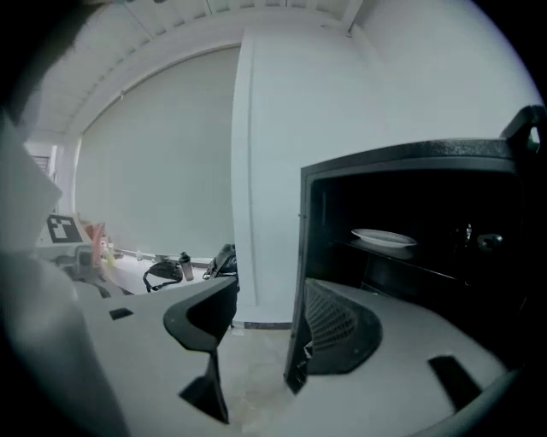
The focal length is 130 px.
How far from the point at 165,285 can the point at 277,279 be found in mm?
914

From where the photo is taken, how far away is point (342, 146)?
0.605 meters

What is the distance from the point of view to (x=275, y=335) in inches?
30.72

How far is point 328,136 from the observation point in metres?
0.602

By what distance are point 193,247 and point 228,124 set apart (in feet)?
3.441

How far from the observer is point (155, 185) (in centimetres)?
91.2

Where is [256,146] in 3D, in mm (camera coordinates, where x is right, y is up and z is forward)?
(-92, 374, 637)

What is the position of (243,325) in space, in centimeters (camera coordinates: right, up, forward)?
(-24.5, -86.8, 83.0)

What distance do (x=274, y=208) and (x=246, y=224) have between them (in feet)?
0.594

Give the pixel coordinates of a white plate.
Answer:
(383, 237)

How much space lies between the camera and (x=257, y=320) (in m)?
0.827

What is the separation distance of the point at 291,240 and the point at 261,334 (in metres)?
0.807

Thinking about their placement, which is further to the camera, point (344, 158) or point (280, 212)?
point (280, 212)

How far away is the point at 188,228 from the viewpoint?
3.194 feet

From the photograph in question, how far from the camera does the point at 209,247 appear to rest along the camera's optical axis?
0.999m

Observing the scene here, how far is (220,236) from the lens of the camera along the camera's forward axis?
983 mm

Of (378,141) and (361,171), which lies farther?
(378,141)

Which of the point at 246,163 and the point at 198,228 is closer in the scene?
the point at 246,163
